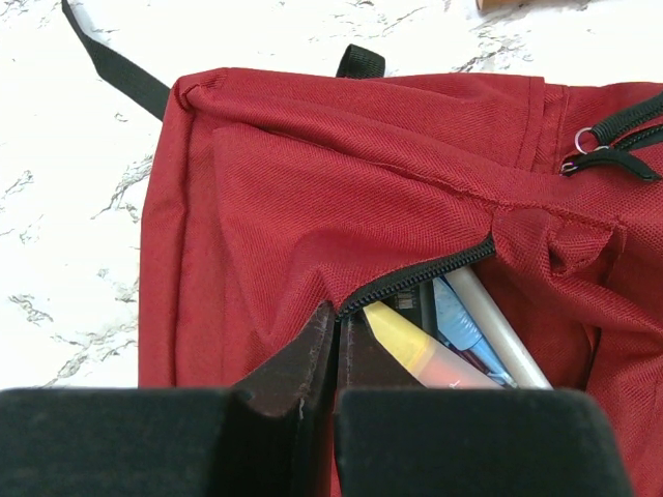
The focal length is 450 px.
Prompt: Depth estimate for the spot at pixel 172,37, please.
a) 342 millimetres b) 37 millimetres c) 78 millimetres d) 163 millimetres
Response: a

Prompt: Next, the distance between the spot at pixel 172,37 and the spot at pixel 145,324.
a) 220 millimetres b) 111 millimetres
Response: a

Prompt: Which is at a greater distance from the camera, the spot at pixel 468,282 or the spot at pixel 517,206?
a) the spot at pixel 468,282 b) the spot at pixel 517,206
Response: a

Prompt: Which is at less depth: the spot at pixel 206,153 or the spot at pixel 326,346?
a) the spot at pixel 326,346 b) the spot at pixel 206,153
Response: a

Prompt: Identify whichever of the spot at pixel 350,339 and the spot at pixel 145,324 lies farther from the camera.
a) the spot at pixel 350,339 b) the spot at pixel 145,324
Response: b

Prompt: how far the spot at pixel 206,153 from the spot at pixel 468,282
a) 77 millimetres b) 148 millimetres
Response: b

